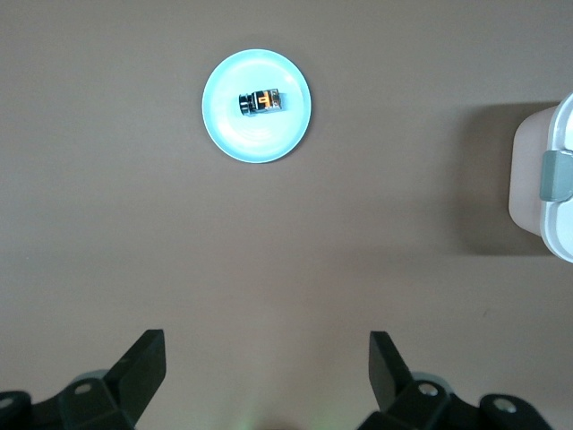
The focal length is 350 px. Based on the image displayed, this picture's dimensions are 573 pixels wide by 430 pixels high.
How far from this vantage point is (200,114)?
0.61 meters

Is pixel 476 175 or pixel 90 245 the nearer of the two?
pixel 476 175

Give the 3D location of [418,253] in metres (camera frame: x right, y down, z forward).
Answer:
(0.232, 0.063, 0.620)

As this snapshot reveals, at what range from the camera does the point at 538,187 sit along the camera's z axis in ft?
1.59

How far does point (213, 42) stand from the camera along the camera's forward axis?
1.930 ft

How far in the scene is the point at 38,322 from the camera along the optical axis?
2.282 feet

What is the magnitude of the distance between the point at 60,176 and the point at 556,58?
881 millimetres

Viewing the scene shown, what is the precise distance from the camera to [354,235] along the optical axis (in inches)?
24.54

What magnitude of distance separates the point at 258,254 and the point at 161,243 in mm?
184

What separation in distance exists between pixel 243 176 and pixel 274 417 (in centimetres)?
48.2

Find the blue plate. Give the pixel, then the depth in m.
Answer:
(234, 125), 0.603 m

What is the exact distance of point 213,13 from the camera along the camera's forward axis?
0.58 metres

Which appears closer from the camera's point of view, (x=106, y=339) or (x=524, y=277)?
(x=524, y=277)

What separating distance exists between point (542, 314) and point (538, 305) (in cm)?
2.0

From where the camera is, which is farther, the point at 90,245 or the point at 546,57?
the point at 90,245

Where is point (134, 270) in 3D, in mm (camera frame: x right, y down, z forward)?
(-297, 98, 663)

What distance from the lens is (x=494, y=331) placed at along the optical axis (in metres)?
0.63

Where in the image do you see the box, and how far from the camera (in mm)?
(537, 179), 489 mm

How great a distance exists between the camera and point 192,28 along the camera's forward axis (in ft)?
1.93
